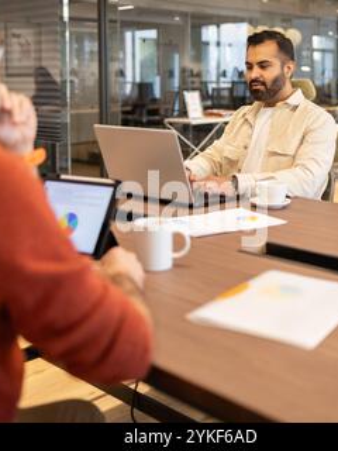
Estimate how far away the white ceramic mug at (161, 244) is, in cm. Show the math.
Edge pixels: (133, 242), (191, 242)
True size: about 12.9 cm
Size in the image = 191 - 133 = 58 px
Focal length: about 690 px
Depth = focal length * true size / size in the image = 690 * 12.9 / 58 = 153.5 cm
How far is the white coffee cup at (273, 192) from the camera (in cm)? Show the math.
Edge pixels: (256, 192), (287, 192)
True size: about 10.4 cm
Size in the image = 287 - 256 = 31 px
Depth = focal length * true size / size in the image = 690 * 10.4 / 31 = 231.5 cm
